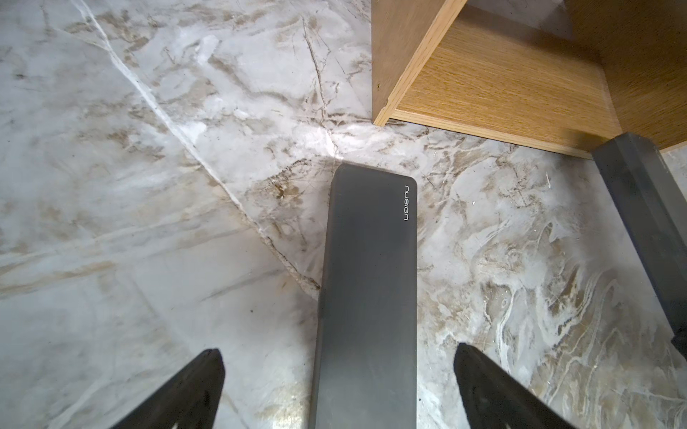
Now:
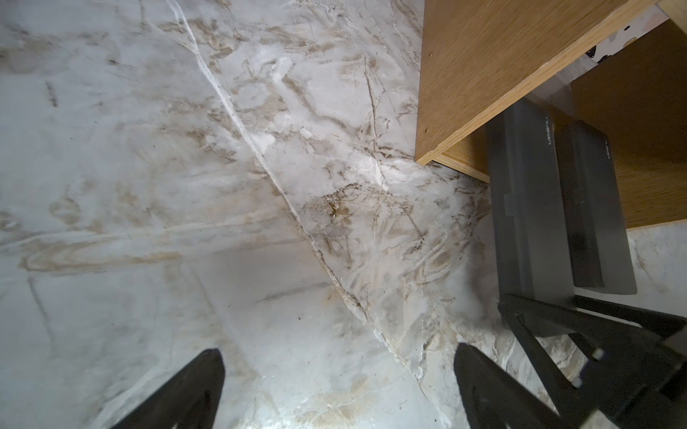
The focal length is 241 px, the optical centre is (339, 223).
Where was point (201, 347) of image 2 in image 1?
[146, 353]
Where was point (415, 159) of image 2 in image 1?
[373, 120]
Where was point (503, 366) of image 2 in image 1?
[499, 333]
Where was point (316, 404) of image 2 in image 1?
[278, 398]
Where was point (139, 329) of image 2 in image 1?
[78, 343]
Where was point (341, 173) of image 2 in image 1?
[286, 150]
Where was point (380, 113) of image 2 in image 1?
[326, 77]
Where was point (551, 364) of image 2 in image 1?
moved
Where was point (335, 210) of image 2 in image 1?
[282, 191]
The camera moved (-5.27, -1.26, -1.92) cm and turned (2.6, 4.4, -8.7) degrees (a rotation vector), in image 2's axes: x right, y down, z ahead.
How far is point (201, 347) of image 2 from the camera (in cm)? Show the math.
In image 1: (146, 353)
Lens distortion: small, but non-square pixels can throw off triangulation
Depth by eye ≈ 15.6 cm
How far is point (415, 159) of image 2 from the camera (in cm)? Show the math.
In image 1: (373, 120)
Lens distortion: small, but non-square pixels can throw off triangulation
Depth by eye ≈ 25.0 cm
